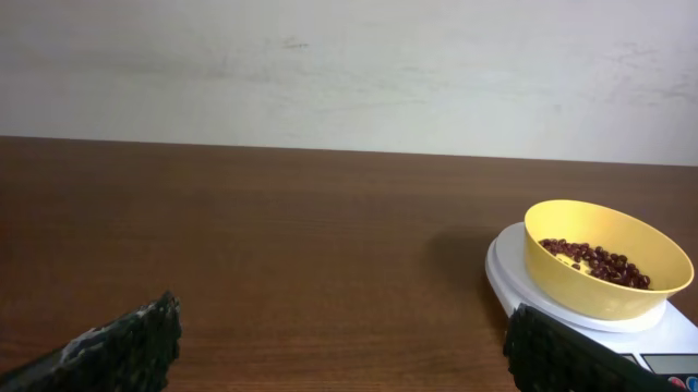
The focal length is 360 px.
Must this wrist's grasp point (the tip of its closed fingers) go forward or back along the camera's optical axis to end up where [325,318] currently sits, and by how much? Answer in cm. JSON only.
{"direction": "forward", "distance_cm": 21.2}

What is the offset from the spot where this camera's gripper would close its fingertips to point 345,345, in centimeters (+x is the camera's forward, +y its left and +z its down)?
(18.9, 0.3, 8.6)

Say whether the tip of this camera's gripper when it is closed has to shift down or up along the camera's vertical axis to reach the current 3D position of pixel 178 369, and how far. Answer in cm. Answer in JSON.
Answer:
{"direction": "down", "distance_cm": 9.3}

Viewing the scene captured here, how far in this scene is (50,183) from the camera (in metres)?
0.466

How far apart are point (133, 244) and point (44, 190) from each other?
191 millimetres

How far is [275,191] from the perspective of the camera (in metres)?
0.490

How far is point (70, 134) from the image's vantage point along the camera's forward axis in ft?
1.935

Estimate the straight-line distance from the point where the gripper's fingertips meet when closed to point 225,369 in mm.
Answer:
211

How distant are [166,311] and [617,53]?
72.6cm

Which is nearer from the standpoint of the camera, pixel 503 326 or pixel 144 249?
pixel 503 326

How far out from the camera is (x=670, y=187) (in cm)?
59.0

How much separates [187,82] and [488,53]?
47.9 cm

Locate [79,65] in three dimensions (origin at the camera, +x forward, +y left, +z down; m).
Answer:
(0.536, 0.414, -0.201)

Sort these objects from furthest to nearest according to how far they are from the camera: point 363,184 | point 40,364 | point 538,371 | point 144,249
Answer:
point 363,184 → point 144,249 → point 538,371 → point 40,364

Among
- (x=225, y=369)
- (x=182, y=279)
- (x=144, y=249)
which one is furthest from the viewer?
(x=144, y=249)

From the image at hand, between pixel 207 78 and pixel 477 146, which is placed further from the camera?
pixel 477 146

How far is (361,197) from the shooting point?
491mm

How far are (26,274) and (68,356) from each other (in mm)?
365

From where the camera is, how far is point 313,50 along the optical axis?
54.3 centimetres

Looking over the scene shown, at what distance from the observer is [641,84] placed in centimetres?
59.3

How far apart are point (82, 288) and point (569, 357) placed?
1.250ft

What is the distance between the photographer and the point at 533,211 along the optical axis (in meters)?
0.332

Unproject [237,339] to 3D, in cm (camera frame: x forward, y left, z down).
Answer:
(28.3, 9.0, 11.4)

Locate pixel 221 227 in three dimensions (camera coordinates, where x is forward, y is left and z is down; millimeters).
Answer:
(411, 149, 35)

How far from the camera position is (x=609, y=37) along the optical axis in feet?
1.815

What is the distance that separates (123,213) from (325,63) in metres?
0.353

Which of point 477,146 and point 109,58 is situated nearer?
point 109,58
